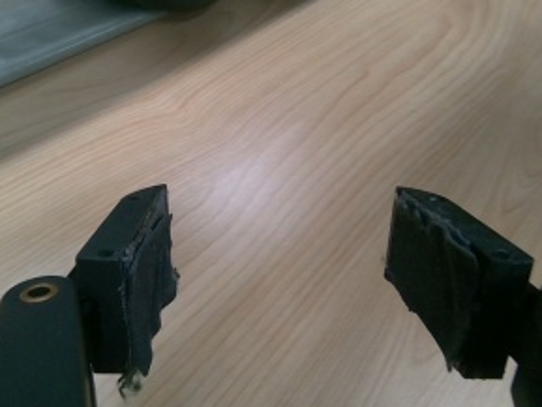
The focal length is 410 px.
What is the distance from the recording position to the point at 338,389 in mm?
178

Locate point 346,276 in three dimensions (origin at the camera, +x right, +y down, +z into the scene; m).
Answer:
(0.037, 0.037, 0.207)

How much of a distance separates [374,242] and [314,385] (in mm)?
83

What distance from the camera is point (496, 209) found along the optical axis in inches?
10.49

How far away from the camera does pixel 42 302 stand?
6.4 cm

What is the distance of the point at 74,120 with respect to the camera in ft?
0.655

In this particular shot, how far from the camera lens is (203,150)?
0.709ft

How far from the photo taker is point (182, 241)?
0.614 ft

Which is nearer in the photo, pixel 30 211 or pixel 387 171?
pixel 30 211

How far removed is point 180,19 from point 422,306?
0.789 ft

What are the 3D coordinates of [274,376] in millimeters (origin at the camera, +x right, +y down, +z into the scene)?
(1, 73, 171)

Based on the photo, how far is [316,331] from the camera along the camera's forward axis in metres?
0.187

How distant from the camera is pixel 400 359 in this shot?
0.194 m

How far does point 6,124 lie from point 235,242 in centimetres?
12.4

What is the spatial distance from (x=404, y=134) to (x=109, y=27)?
19.4 cm

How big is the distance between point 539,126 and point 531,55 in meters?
0.094

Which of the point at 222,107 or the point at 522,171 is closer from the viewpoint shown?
the point at 222,107

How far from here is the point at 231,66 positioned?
25.4 centimetres

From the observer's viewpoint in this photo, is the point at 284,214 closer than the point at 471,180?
Yes

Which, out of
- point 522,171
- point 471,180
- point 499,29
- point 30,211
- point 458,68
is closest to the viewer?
point 30,211

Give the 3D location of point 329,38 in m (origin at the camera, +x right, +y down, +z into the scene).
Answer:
(0.041, -0.120, 0.300)

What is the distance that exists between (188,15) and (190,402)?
0.230 meters

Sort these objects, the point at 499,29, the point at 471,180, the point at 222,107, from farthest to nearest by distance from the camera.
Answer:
the point at 499,29 → the point at 471,180 → the point at 222,107
